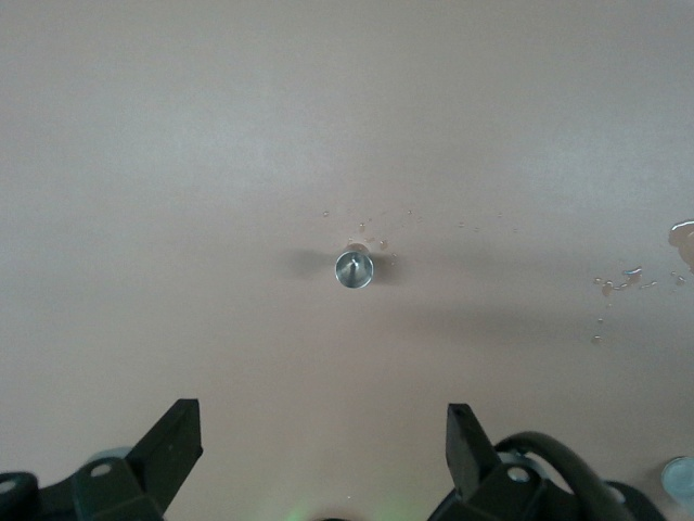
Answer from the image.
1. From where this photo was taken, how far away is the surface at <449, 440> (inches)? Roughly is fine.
approximately 6 in
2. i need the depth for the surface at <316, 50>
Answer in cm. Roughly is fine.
approximately 59 cm
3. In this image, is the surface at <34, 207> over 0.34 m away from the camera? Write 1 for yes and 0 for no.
1
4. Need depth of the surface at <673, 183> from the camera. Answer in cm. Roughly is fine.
approximately 60 cm
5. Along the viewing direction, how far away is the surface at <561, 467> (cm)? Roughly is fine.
approximately 11 cm
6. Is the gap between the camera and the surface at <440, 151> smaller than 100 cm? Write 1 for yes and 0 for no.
1
